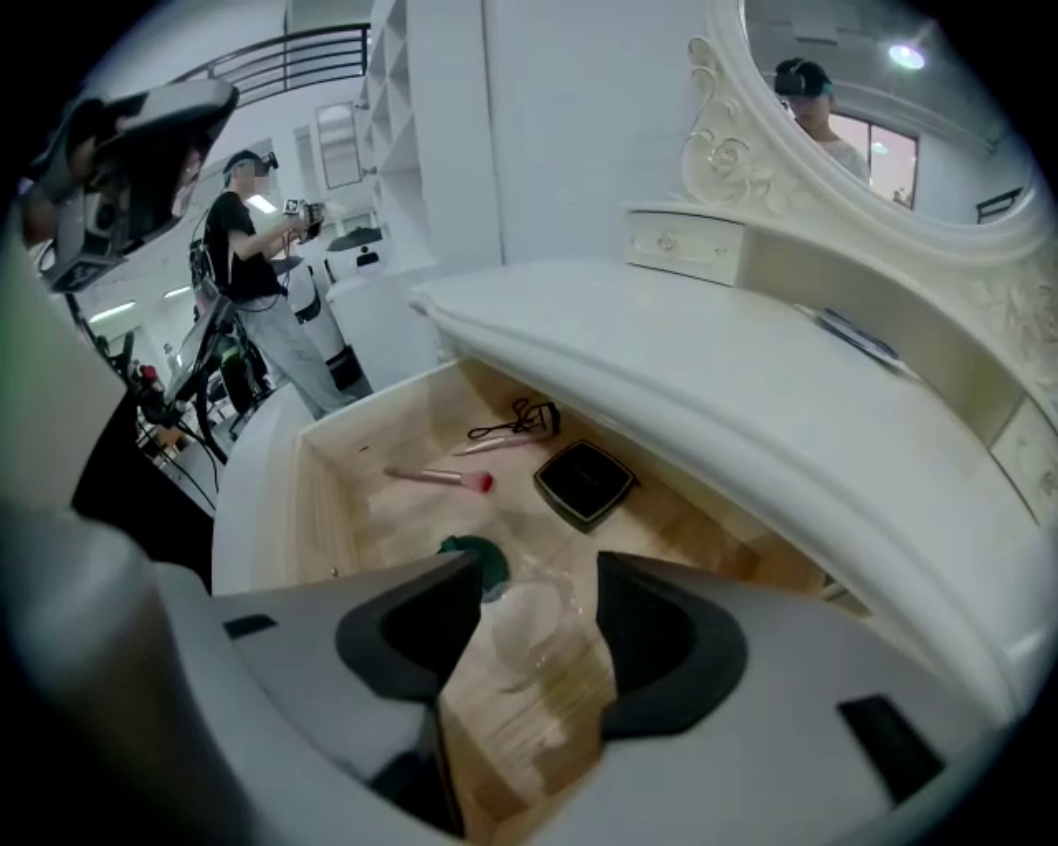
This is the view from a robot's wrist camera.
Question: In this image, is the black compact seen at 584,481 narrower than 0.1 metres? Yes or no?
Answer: Yes.

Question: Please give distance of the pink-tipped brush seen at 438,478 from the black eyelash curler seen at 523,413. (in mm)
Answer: 113 millimetres.

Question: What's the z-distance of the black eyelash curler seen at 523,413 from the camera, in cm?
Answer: 27.7 centimetres.

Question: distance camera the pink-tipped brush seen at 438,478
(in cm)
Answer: 22.0 centimetres.

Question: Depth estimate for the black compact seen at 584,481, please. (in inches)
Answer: 7.7 inches.

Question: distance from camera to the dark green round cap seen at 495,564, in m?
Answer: 0.164 metres.

